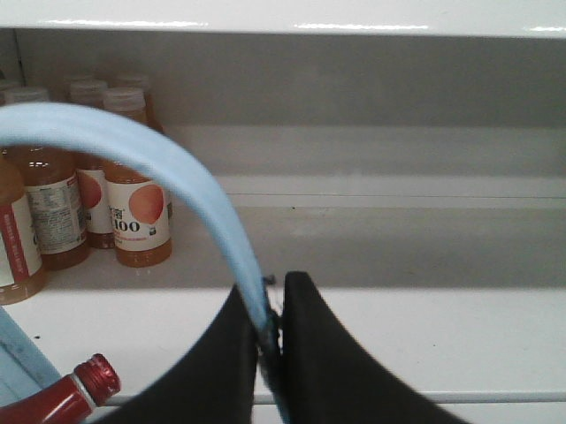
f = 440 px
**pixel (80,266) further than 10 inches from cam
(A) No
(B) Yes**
B

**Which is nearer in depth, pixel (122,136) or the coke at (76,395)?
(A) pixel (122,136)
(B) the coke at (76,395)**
A

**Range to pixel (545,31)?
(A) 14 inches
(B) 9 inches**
B

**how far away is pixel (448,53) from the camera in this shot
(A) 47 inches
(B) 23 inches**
B

